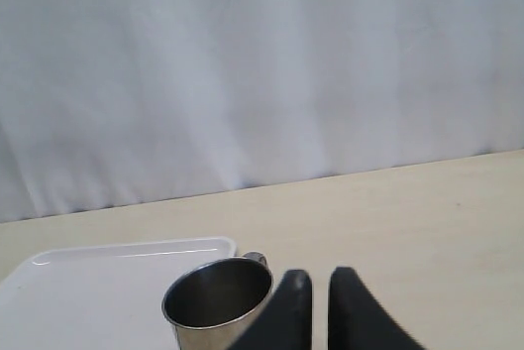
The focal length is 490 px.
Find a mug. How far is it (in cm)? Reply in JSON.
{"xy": [212, 303], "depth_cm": 40.8}
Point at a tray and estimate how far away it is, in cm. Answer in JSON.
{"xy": [76, 313], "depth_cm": 50.2}
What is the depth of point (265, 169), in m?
0.723
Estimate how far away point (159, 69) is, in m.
0.646
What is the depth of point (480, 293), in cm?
44.6
